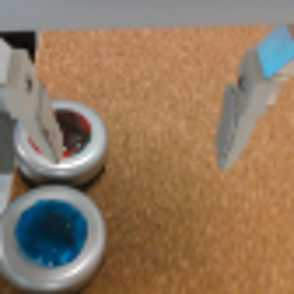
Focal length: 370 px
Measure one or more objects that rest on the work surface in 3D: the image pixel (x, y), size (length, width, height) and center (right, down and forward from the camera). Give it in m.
silver red round container: [85, 162]; [0.068, 0.061, 0.039]; [-0.062, 0.004, 0.284] m

